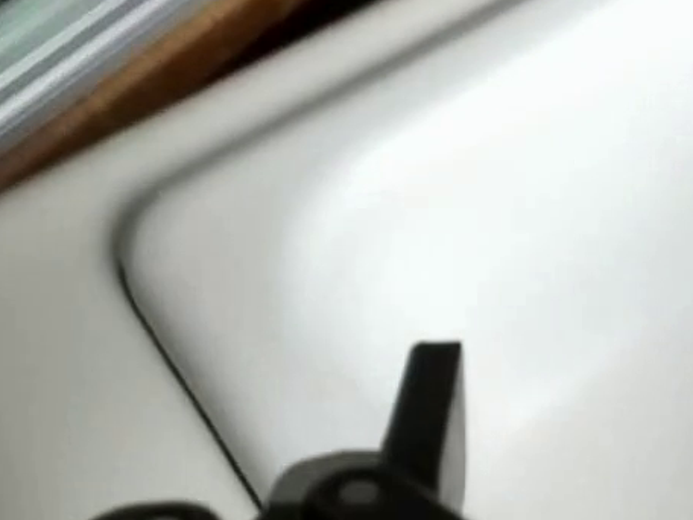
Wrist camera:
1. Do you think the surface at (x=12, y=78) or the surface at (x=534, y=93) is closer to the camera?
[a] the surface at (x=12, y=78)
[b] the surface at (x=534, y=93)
b
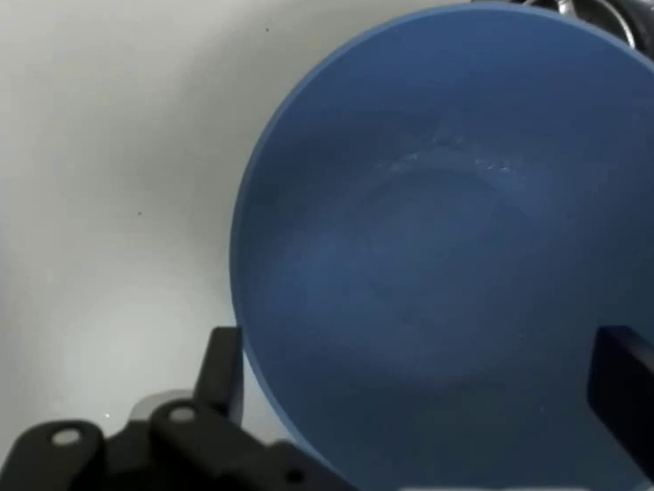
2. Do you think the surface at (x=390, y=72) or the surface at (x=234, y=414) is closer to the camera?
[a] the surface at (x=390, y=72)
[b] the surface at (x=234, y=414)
b
